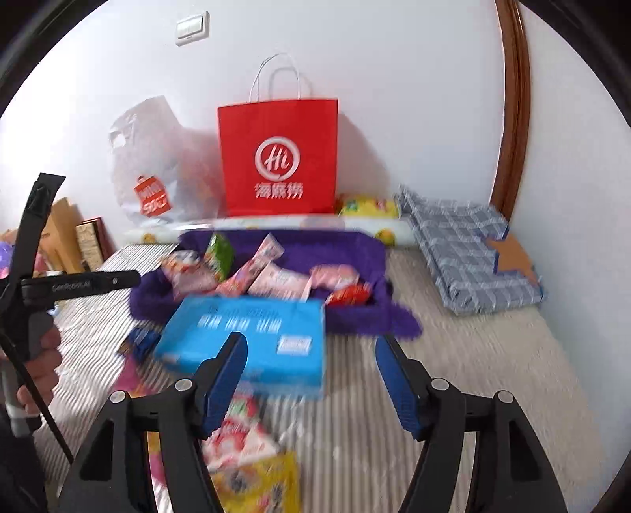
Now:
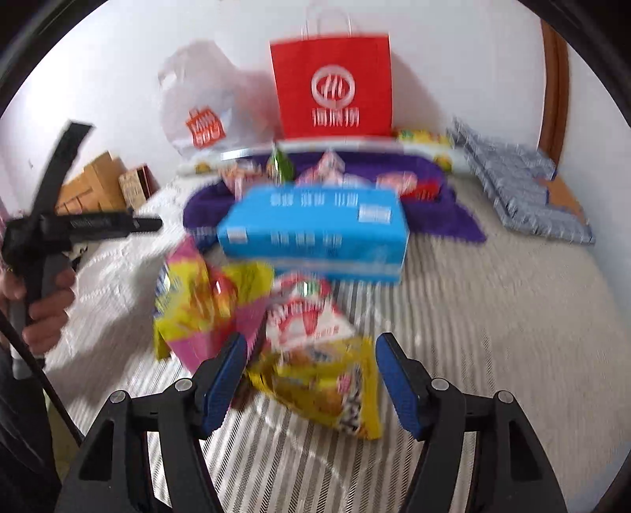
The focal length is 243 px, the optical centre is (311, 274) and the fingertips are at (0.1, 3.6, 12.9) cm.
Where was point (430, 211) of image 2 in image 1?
[360, 315]
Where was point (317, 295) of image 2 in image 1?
[244, 415]
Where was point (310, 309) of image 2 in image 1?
[237, 431]
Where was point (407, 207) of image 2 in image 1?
[336, 314]
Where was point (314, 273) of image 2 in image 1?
[243, 389]
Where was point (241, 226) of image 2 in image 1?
[173, 350]
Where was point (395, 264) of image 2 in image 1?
[315, 386]
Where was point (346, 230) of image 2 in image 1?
[265, 364]
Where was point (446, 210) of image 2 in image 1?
[379, 312]
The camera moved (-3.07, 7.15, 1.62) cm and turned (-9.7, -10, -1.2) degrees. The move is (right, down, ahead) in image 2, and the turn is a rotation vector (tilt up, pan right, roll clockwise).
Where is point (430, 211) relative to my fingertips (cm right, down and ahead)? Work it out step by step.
In image 1: (360, 315)
Lens distortion: too large to triangulate
Depth by eye: about 23.3 cm
Right of the camera: about 12.8 cm
Down from the camera: about -6.8 cm
Offset = (right, down, depth) - fingertips = (12.8, -6.8, 23.3) - (0.1, 3.6, 12.9) = (12.7, -10.4, 10.4) cm
Is that point where the fingertips would close? no
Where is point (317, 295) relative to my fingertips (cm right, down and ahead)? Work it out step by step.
In image 1: (244, 415)
Lens distortion: too large to triangulate
Depth by eye: about 18.5 cm
Right of the camera = (x - centre x) * depth / focal length = (317 - 311) * 18.5 / 243 = 0.5 cm
Down from the camera = (y - centre y) * depth / focal length = (295 - 274) * 18.5 / 243 = 1.6 cm
Offset = (right, down, depth) - fingertips = (0.5, 1.6, 18.5) - (0.1, 3.6, 12.9) = (0.4, -2.0, 5.6) cm
Is that point where the fingertips would close? no
